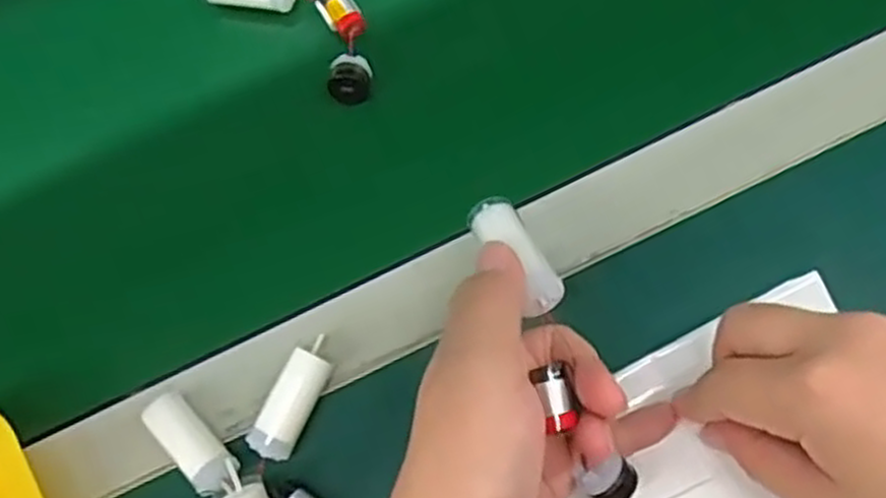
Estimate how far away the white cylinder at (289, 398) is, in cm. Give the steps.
Edges: (324, 336), (259, 456)
True span ≈ 6.2 cm
Span in the image = √((324 − 259)² + (456 − 336)²) = 136 px
Focal length ≈ 810 px
Distance from the camera = focal length × true span ÷ span in the image = 810 × 6.2 ÷ 136 = 36.9 cm
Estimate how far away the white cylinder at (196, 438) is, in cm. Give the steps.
Edges: (157, 397), (229, 491)
True span ≈ 5.4 cm
Span in the image = √((229 − 157)² + (491 − 397)²) = 118 px
Distance from the camera = focal length × true span ÷ span in the image = 810 × 5.4 ÷ 118 = 37.1 cm
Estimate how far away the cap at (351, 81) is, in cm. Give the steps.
Edges: (326, 84), (371, 84)
True span ≈ 2.3 cm
Span in the image = 371 − 326 = 45 px
Distance from the camera = focal length × true span ÷ span in the image = 810 × 2.3 ÷ 45 = 41.4 cm
